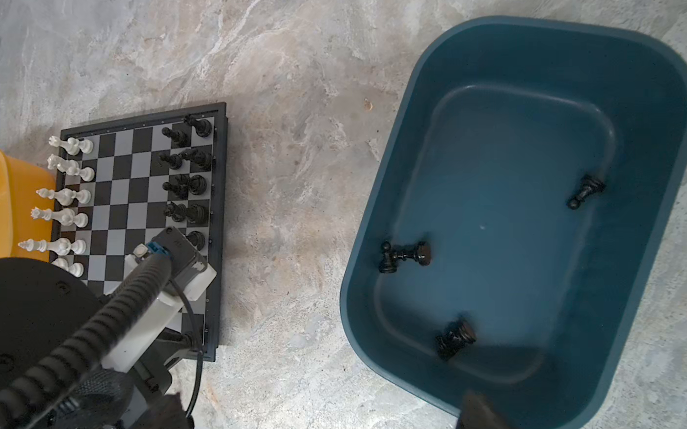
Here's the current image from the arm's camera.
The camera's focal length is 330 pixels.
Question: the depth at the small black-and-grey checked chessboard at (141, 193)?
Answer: I'd estimate 35.8 centimeters.

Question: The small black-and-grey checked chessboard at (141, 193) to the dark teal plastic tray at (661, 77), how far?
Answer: Just about 44.8 centimeters.

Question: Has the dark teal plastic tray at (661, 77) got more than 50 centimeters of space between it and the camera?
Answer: no

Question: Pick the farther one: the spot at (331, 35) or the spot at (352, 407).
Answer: It would be the spot at (331, 35).

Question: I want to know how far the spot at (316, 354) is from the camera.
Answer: About 30.6 centimeters.

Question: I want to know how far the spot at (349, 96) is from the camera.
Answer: Looks like 33.2 centimeters.

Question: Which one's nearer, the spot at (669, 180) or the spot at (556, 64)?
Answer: I'd say the spot at (669, 180).

